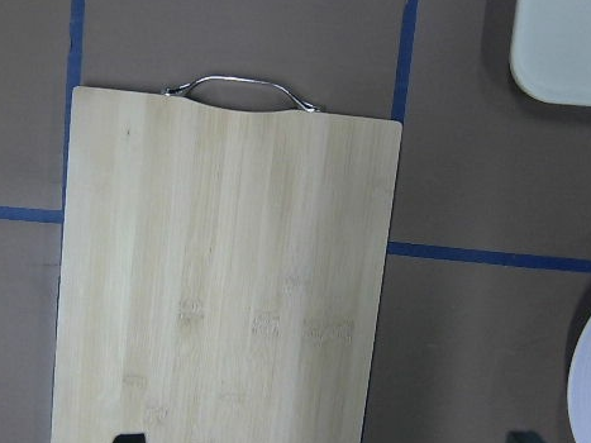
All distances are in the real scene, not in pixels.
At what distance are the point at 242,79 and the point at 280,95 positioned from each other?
0.100ft

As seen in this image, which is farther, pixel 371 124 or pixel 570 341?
pixel 570 341

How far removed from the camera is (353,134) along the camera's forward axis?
1.432ft

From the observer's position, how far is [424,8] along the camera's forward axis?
436mm

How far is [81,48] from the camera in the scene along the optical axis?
436 mm

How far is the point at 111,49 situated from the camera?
43.6 centimetres

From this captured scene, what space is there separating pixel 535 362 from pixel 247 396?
0.23 metres

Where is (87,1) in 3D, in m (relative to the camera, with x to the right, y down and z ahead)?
(-0.153, -0.162, 0.432)

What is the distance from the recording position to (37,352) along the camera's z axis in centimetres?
46.0

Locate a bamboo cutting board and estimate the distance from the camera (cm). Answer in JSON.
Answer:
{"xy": [228, 325], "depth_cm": 44.9}

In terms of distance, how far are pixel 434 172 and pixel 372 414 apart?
197 millimetres

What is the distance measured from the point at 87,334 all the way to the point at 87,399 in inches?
2.06

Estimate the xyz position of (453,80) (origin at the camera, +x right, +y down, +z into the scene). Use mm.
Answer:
(117, -104, 441)

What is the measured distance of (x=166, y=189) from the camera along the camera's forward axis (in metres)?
0.44

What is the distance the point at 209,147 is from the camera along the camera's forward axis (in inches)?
17.16

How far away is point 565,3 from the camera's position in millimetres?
432
